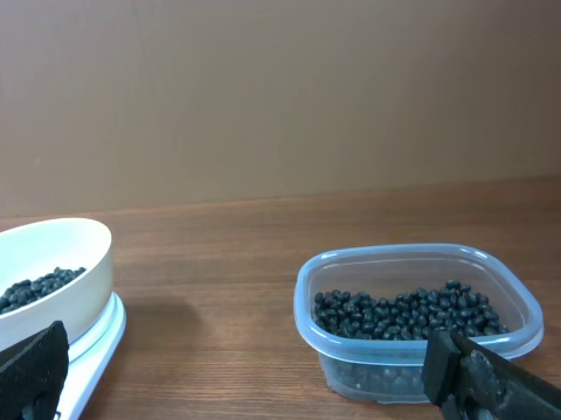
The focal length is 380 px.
1. In the gripper frame, what is the left/right and up/down move toward the scale @ [94, 348]? A rough figure will do.
Lining up the fingers on the scale @ [94, 348] means moving them 14 cm left and 18 cm down.
2. What's the sideways correction so the jaws line up with the white bowl @ [18, 254]? A rough figure will do.
The arm's lateral step to align the jaws with the white bowl @ [18, 254] is 25 cm left.
3. How far does the hand have to reach forward to get level with the scale @ [94, 348]? A rough figure will do.
The scale @ [94, 348] lies ahead of the gripper tips, along the gripper axis, by 18 cm.
4. how far is the white bowl @ [18, 254] in front of gripper along the direction its pointing
A rough figure will do.
To be level with the white bowl @ [18, 254], the gripper must still advance 27 cm.
